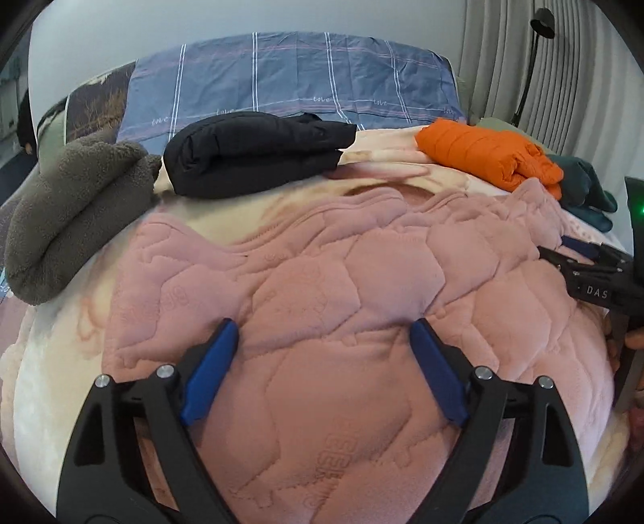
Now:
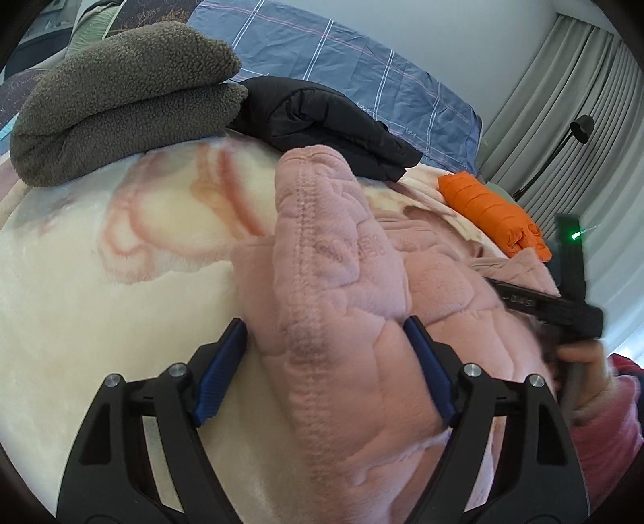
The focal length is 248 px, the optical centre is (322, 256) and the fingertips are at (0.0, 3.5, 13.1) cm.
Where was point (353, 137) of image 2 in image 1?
[259, 150]
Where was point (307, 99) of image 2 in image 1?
[196, 142]
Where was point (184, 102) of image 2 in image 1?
[107, 198]
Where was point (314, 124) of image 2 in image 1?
[213, 160]
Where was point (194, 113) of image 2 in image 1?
[117, 203]
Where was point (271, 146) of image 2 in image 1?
[189, 197]
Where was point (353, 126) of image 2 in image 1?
[251, 141]
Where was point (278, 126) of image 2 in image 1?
[181, 180]
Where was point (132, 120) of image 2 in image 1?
[77, 231]
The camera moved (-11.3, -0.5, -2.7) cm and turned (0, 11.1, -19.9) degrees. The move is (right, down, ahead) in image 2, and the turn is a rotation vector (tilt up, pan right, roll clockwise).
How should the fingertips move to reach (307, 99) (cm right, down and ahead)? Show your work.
Same point in image 1: (196, 142)
Lens distortion: too large to triangulate
Depth: about 22.8 cm
Right of the camera: about -1.6 cm
Down from the camera: about -16.9 cm
Offset = (right, down, depth) - fingertips = (-1.6, -16.9, 22.8) - (0.0, 3.5, 13.1) = (-1.6, -20.4, 9.7) cm
Between the fingers? no
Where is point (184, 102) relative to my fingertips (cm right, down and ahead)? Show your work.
Same point in image 1: (107, 198)
Lens distortion: too large to triangulate
Depth: about 17.9 cm
Right of the camera: about -13.5 cm
Down from the camera: about -15.1 cm
Offset = (right, down, depth) - fingertips = (-13.5, -15.1, 17.9) - (0.0, 3.5, 13.1) = (-13.5, -18.6, 4.8) cm
Between the fingers? no
